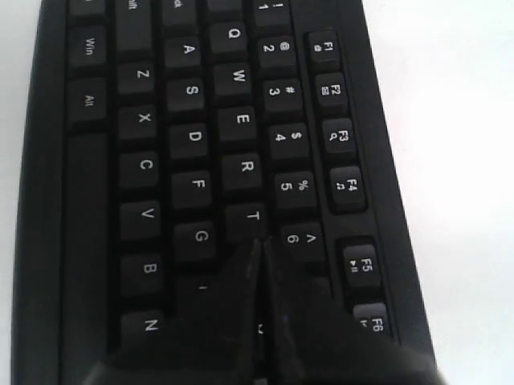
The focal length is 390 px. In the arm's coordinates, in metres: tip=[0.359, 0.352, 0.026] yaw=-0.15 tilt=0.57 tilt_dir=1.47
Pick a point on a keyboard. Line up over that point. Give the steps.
Keyboard: at (197, 127)
Where the gripper would land: (261, 284)
Gap right in the image: about -0.025 m
Gap up in the image: about 0.058 m
Image right, in the arm's axes = (cos(yaw), sin(yaw)) = (cos(-0.15), sin(-0.15)) = (0.989, -0.149)
Image up, in the arm's axes = (-sin(yaw), cos(yaw)) = (0.149, 0.989)
Move = gap right * image right + gap up * image up = -0.025 * (0.989, -0.149) + 0.058 * (0.149, 0.989) = (-0.016, 0.061) m
Target = tip + move = (0.359, 0.352) + (-0.016, 0.061) = (0.343, 0.413) m
Length of the move = sqrt((-0.016)^2 + 0.061^2) = 0.063 m
Already lined up (within 0.02 m)? 0.063 >= 0.02, so no
